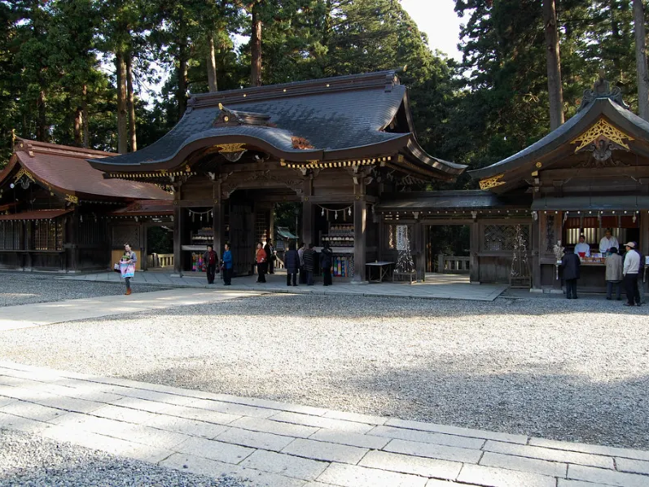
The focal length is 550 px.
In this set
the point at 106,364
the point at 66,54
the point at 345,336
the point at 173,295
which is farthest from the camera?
the point at 66,54

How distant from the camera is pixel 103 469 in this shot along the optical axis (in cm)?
374

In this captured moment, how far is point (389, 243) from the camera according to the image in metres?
17.9

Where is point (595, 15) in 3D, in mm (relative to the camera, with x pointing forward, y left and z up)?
(23588, -11621, 9790)

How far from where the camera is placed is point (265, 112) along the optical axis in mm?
20115

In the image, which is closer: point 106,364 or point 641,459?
point 641,459

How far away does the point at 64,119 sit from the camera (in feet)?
116

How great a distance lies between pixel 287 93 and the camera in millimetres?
20343

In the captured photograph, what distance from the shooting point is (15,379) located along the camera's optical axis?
6.01m

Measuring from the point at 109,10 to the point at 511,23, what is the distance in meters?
18.1

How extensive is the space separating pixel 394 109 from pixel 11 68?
2561cm

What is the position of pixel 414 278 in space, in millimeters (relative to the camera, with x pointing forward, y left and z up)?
(17413, -2845, -1126)

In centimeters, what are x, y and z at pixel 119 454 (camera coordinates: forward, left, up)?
(400, 151, -155)

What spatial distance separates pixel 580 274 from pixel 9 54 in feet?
109

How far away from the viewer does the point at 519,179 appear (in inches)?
567

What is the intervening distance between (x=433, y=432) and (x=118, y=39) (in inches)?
1017

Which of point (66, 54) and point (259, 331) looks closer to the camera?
point (259, 331)

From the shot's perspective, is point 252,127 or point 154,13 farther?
point 154,13

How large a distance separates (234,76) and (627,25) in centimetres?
1961

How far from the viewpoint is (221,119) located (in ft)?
56.8

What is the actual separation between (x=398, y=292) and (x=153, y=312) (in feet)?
20.7

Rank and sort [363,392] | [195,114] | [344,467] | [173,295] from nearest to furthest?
[344,467], [363,392], [173,295], [195,114]

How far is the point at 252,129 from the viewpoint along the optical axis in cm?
1590
